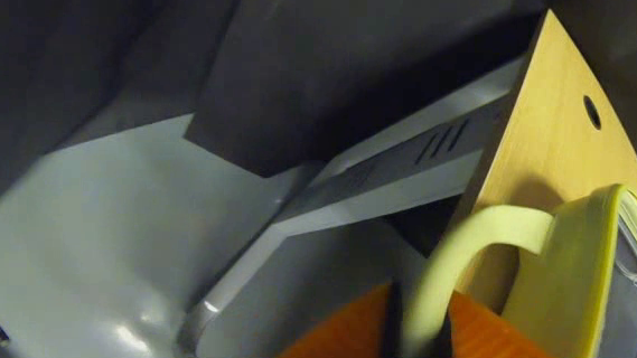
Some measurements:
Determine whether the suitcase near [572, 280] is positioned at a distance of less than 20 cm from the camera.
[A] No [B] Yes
B

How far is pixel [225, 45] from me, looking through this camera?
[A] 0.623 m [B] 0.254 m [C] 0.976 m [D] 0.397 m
A

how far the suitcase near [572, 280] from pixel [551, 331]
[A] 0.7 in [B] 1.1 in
B

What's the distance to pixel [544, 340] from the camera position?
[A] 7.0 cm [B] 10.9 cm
B

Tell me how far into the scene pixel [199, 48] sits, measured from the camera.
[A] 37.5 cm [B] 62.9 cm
B

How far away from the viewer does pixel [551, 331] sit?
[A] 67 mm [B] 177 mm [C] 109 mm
C

